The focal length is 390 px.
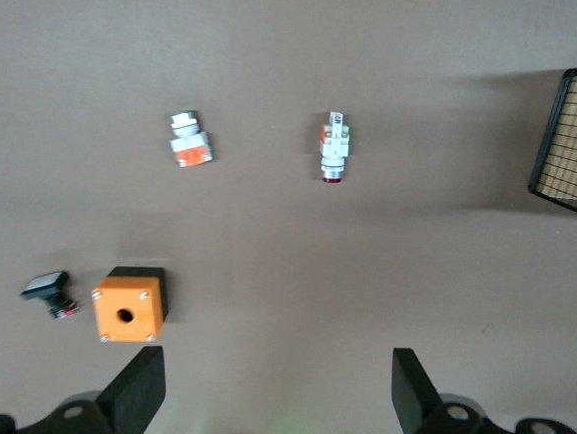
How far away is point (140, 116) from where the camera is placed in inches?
18.84

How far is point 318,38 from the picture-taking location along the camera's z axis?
1.486ft

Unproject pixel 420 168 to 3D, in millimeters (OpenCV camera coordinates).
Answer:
(174, -64, 504)

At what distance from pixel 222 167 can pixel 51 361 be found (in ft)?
1.33

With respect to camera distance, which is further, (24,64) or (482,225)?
(482,225)

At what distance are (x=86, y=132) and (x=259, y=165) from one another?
0.21 meters

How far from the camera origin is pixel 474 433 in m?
0.09

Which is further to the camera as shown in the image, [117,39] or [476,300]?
[476,300]

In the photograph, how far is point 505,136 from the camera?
0.49m

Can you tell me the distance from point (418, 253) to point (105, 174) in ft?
1.42

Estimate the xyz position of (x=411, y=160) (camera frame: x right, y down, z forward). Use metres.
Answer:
(0.161, -0.073, 0.500)

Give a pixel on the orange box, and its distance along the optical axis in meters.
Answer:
(129,304), 0.493 meters

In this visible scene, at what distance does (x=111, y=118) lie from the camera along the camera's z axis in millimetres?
479

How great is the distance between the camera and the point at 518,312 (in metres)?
0.58

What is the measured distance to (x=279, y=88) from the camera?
1.543 feet

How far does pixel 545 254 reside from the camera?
54.6cm

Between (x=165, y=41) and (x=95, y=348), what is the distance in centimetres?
44.8

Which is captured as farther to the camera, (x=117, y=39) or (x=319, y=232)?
(x=319, y=232)
